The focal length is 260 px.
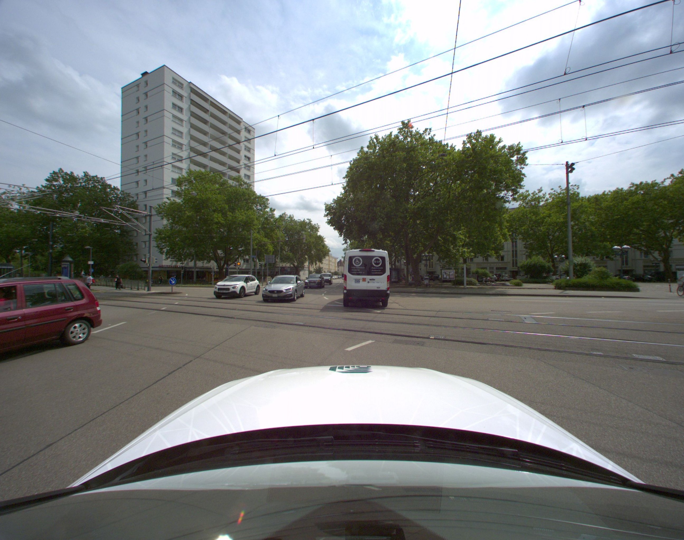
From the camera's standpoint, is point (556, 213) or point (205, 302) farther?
point (556, 213)

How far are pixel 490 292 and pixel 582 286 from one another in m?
8.17

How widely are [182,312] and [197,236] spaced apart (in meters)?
39.4

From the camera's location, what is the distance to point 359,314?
936cm

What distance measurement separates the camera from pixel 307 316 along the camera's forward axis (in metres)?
9.16

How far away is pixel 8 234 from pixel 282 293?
62.9 metres

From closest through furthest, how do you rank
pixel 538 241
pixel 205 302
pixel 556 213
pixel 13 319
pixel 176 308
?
pixel 13 319 → pixel 176 308 → pixel 205 302 → pixel 556 213 → pixel 538 241

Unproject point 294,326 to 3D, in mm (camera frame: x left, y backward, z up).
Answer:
(1504, -7320, -1628)

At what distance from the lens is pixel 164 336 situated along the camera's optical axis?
6281 millimetres

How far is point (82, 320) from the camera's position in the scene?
5.80m

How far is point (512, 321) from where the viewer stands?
309 inches

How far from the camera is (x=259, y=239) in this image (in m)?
46.3

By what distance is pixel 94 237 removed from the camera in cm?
4690

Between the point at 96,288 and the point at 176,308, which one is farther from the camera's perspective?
the point at 176,308

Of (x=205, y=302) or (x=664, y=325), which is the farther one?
(x=205, y=302)

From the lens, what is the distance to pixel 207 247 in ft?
142

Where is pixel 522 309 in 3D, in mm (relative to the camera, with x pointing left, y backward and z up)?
(-7051, -10267, -1628)

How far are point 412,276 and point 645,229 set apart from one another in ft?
142

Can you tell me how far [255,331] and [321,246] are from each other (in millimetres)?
61686

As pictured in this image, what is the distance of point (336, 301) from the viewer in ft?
45.7

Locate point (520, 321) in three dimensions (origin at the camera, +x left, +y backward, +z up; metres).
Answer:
(-5.20, -7.68, -1.57)

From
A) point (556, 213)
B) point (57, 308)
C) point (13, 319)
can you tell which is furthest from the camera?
point (556, 213)

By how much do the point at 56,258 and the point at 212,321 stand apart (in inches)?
2804
